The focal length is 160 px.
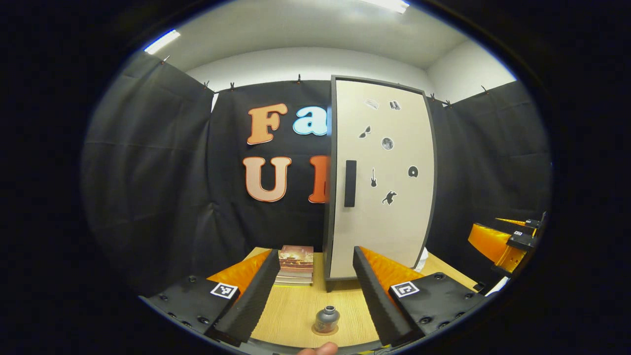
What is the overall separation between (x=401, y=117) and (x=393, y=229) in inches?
16.78

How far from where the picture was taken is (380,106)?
441 mm

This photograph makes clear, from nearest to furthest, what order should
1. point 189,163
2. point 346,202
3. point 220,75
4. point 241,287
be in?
point 241,287, point 346,202, point 189,163, point 220,75

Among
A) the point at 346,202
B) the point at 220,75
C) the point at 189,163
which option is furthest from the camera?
the point at 220,75

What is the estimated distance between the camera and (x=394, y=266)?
9.5cm

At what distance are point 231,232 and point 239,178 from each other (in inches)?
18.12

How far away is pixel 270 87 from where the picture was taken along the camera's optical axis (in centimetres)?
100.4

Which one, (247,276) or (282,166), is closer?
(247,276)

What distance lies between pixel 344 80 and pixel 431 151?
0.420m

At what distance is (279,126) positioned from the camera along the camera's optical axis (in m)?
0.984

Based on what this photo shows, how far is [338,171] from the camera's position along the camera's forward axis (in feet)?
1.502

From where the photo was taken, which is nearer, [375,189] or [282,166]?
[375,189]

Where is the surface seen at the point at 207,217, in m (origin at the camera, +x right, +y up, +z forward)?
(-0.710, -0.285, 0.847)

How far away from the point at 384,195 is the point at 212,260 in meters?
1.136

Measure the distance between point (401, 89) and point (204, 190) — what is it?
1.226 metres

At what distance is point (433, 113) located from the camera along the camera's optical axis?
987 mm

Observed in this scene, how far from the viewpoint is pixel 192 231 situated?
704mm

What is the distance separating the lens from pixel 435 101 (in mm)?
1002

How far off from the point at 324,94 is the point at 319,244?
3.910 feet

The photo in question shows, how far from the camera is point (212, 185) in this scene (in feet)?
2.994

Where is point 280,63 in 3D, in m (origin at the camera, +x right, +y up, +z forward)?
(-0.314, 1.212, 1.037)

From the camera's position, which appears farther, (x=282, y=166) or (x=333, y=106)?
(x=282, y=166)

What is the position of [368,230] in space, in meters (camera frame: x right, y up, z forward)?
(0.172, -0.185, 0.458)
